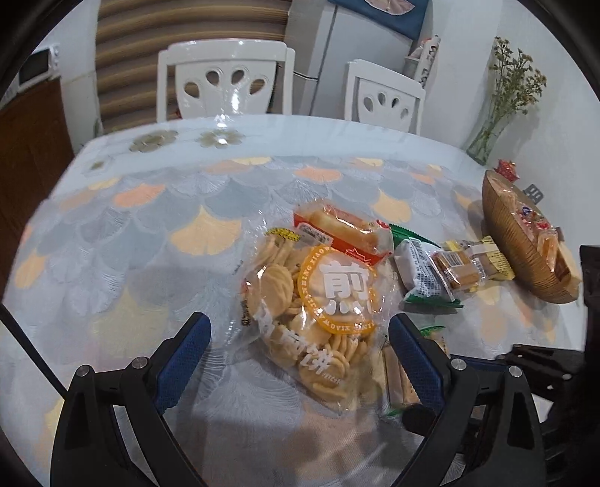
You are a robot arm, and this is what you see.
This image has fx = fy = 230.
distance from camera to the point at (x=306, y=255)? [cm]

12.4 centimetres.

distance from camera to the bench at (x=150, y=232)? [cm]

16.0 centimetres.

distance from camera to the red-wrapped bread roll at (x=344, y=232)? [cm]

13.9 centimetres.

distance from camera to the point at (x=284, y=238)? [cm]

13.2 centimetres.

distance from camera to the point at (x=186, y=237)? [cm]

16.4 centimetres.

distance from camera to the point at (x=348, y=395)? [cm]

11.2 centimetres.

